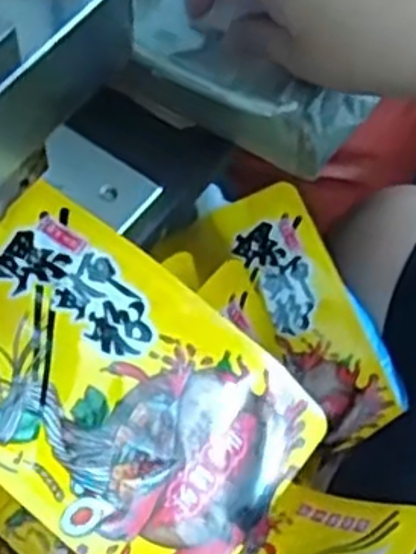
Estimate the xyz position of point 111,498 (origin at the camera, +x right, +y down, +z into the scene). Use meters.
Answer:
(-0.036, 0.083, 0.325)

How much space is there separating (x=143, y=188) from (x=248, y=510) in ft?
0.600

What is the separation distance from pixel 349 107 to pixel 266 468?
199 millimetres

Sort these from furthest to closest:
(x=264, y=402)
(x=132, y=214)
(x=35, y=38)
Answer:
(x=132, y=214) → (x=264, y=402) → (x=35, y=38)

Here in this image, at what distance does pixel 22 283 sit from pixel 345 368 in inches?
10.82

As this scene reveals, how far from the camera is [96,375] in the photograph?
13.61 inches

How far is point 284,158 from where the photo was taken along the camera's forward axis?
1.466 feet

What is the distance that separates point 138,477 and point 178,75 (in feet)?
0.661

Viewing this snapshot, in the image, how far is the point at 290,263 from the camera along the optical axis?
58.2cm

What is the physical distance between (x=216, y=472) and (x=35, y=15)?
187mm

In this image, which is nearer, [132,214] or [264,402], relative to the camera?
[264,402]

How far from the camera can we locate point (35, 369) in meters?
0.348

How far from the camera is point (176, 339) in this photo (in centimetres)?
36.1

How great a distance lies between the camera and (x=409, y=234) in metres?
0.665

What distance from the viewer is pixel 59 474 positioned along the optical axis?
1.071ft

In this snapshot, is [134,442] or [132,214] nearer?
[134,442]

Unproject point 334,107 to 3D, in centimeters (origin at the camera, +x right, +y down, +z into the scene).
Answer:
(6.4, -8.6, 45.8)

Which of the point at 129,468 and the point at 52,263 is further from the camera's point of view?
the point at 52,263

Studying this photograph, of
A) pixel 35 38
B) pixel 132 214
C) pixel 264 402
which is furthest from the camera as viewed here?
pixel 132 214

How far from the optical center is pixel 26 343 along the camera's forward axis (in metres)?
0.351

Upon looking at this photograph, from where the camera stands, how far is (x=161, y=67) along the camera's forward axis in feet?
1.414

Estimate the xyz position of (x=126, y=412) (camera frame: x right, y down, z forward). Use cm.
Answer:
(-3.2, 5.3, 34.2)

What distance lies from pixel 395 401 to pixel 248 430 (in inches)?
9.44
